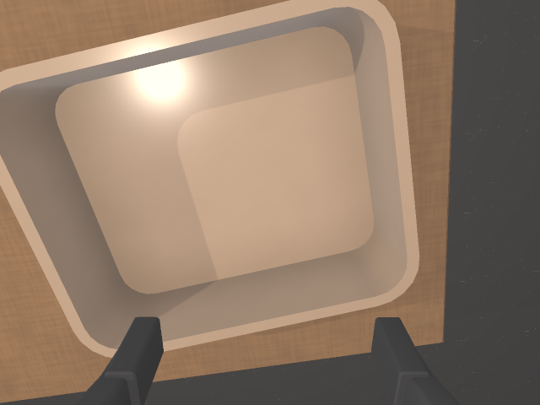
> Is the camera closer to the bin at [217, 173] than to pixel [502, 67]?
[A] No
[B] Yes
[B]
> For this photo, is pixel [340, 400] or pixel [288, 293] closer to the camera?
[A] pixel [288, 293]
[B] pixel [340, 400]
[A]
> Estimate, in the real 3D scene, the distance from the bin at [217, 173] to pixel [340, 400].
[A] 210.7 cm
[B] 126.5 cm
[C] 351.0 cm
[B]
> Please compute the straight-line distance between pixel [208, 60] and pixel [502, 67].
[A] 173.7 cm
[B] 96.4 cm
[B]
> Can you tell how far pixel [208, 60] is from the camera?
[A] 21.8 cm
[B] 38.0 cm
[A]
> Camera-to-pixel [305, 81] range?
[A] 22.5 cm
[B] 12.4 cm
[A]
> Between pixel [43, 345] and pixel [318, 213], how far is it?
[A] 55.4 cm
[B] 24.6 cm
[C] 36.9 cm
[B]
